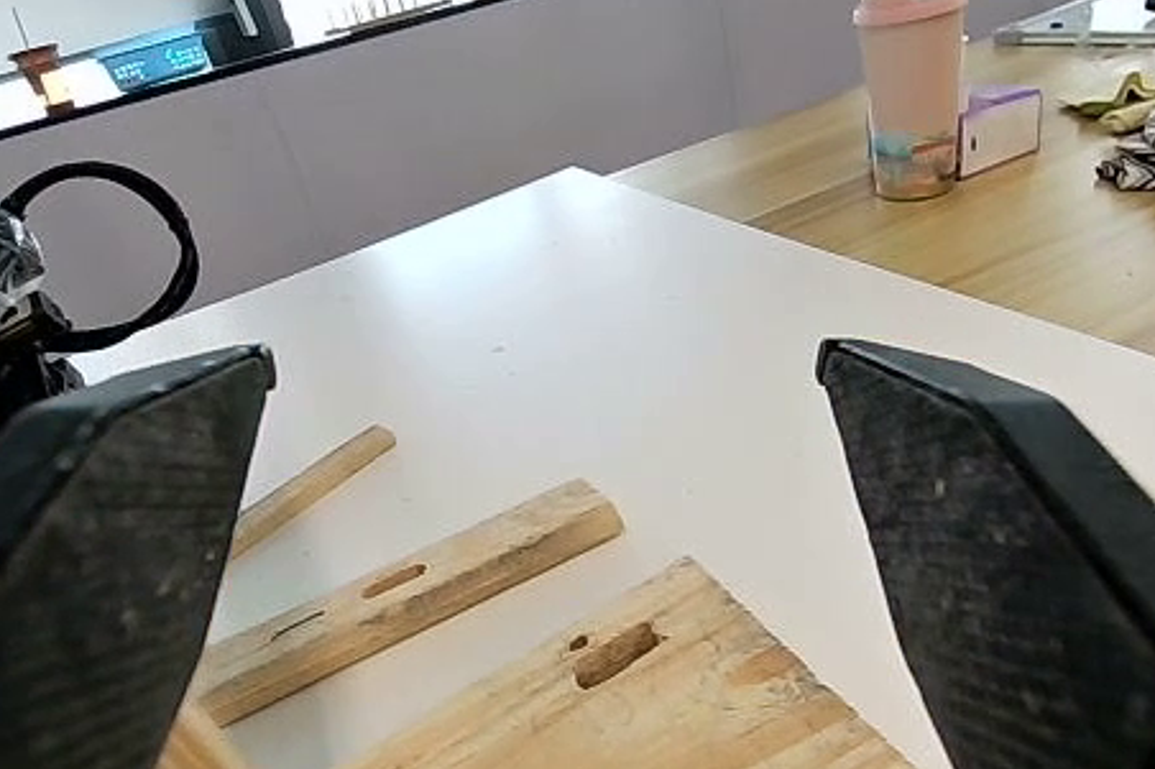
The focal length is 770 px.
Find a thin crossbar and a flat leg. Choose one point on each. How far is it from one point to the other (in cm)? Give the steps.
Thin crossbar: at (318, 481), depth ≈ 50.0 cm
Flat leg: at (405, 596), depth ≈ 36.6 cm
Offset across the image ≈ 8.4 cm
Depth offset = 50.0 - 36.6 = 13.4 cm
Total distance = sqrt(offset across the image^2 + depth offset^2) = sqrt(8.4^2 + 13.4^2) = 15.8 cm
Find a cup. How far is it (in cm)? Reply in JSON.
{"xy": [908, 83], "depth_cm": 66.2}
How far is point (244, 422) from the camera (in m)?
0.093
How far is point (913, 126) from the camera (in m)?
0.677
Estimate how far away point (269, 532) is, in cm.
47.3
